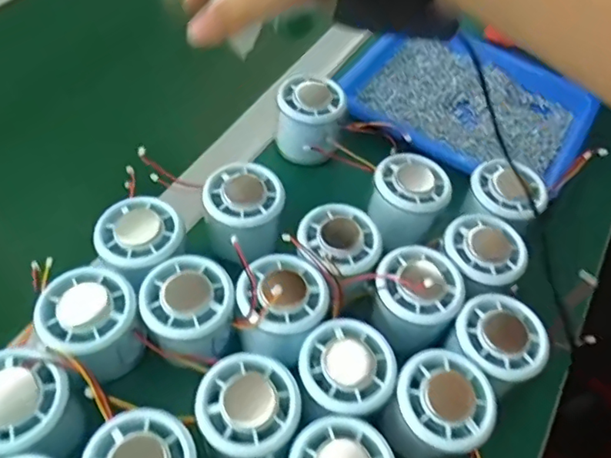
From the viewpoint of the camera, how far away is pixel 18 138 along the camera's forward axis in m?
0.997

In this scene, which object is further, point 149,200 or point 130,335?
point 149,200

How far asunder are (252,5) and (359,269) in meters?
0.176

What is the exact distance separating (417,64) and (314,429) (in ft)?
1.323

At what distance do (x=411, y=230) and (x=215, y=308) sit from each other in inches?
6.21

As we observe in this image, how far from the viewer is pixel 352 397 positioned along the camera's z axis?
0.315 meters

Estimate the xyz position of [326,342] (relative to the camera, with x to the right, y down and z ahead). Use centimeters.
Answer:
(1.3, 6.9, 33.4)

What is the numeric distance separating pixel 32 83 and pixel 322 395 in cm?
87.8

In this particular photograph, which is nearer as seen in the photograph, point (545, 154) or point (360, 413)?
point (360, 413)

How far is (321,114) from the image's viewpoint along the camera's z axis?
450mm

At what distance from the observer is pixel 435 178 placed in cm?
41.8

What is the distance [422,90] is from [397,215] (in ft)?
0.672

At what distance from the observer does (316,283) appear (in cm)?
35.5

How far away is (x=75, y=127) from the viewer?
3.353 ft

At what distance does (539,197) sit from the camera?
0.421m

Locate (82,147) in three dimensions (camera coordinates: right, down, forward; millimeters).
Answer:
(-421, -154, 1044)

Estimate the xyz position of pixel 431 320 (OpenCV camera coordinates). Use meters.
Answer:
(0.080, 0.058, 0.349)

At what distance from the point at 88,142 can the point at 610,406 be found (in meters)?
0.966

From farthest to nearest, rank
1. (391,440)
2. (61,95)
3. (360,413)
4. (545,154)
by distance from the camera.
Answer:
(61,95), (545,154), (391,440), (360,413)

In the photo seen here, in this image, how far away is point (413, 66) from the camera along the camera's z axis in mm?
570

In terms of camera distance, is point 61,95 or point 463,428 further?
point 61,95

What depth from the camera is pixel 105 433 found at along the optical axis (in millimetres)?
292

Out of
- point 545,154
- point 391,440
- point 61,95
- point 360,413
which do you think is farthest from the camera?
point 61,95
